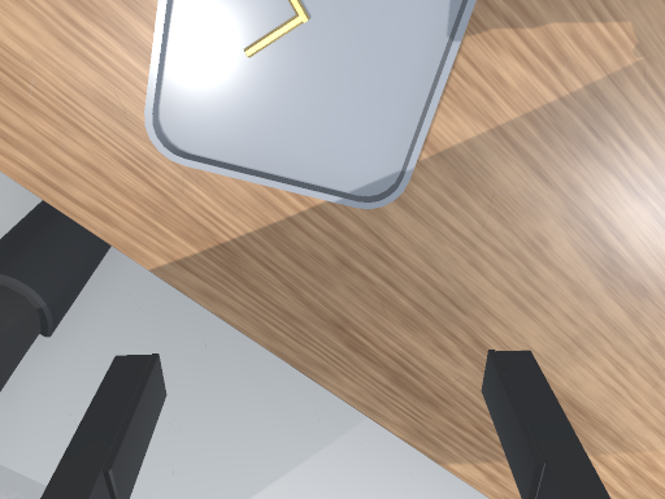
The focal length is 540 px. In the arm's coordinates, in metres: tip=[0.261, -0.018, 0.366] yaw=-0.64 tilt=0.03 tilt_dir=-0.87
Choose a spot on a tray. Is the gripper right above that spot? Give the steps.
Tray: pixel (303, 91)
Spot straight below the gripper: (310, 87)
Gap right in the image ~ -0.006 m
Gap up in the image ~ -0.003 m
Image right, in the arm's axes = (cos(yaw), sin(yaw)) = (cos(-0.64), sin(-0.64)) = (0.802, -0.597)
Image up, in the arm's axes = (-sin(yaw), cos(yaw)) = (0.597, 0.802)
Move = gap right * image right + gap up * image up = -0.006 * (0.802, -0.597) + (-0.003) * (0.597, 0.802) = (-0.007, 0.001) m
New position = tip + move = (0.261, -0.018) + (-0.007, 0.001) = (0.254, -0.017) m
Distance to move = sqrt((-0.007)**2 + 0.001**2) = 0.007 m
Lined up (within 0.02 m)? 0.007 < 0.02, so yes
